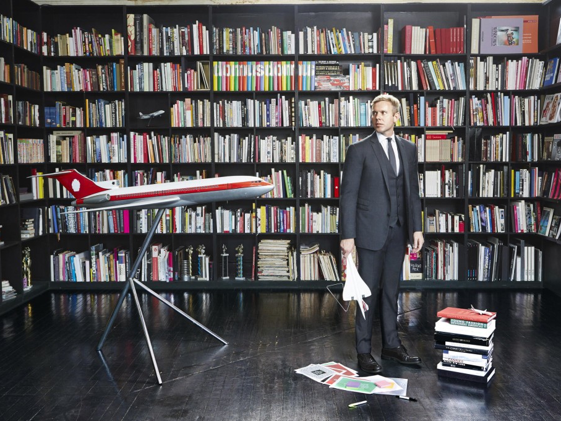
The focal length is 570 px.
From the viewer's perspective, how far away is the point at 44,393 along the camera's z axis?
3336 millimetres

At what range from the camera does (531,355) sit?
3905 mm

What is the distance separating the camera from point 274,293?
5.91 metres

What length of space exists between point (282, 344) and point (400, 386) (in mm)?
1088

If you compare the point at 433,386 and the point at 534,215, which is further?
the point at 534,215

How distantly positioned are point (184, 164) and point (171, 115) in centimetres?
55

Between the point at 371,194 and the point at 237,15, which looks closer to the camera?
the point at 371,194

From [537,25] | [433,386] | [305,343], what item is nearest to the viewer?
[433,386]

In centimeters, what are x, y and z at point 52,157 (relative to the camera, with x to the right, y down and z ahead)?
(-247, -57, 613)

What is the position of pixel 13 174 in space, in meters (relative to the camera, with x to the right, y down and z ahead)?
(-2.59, -0.34, 5.48)

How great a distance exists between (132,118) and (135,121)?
38mm

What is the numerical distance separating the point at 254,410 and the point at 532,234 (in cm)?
428

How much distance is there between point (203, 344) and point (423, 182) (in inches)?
121

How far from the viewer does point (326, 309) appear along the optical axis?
522 centimetres

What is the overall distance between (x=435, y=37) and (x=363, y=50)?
0.78m

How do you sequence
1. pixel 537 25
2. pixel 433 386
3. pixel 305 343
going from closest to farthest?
pixel 433 386 → pixel 305 343 → pixel 537 25

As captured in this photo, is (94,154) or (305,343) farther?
(94,154)

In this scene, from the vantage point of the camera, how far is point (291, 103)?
606cm

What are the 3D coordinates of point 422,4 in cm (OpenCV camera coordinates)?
(149, -217, 596)

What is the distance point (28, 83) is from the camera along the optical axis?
18.9 ft

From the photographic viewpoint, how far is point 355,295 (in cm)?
356

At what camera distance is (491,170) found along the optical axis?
19.8ft

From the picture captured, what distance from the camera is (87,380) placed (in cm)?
353
